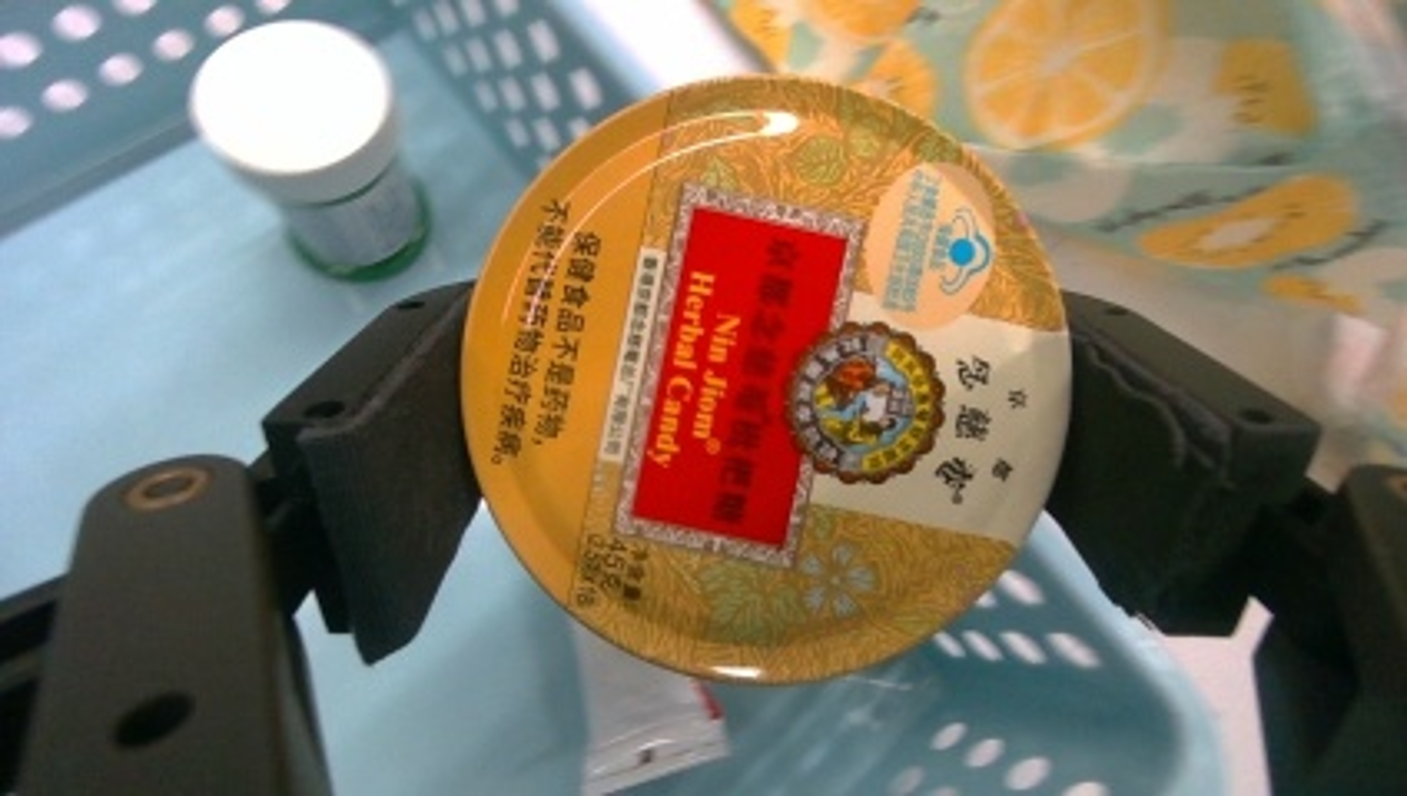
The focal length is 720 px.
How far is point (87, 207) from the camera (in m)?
0.202
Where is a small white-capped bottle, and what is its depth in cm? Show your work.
Pixel: (290, 91)
Opposite edges: (267, 194), (392, 90)
Size in the image = √((392 - 267)² + (194 - 90)²) = 163 px
True size ≈ 3.6 cm
Depth = focal length × true size / size in the image = 720 × 3.6 / 163 = 15.9 cm
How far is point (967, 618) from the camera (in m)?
0.159
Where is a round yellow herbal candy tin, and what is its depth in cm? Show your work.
Pixel: (764, 376)
Opposite edges: (462, 379), (1066, 379)
Size in the image = 1066 - 462 = 604 px
True size ≈ 6.2 cm
Depth = focal length × true size / size in the image = 720 × 6.2 / 604 = 7.4 cm
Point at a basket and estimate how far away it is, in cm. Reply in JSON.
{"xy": [157, 293], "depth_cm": 19.6}
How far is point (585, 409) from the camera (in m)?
0.074
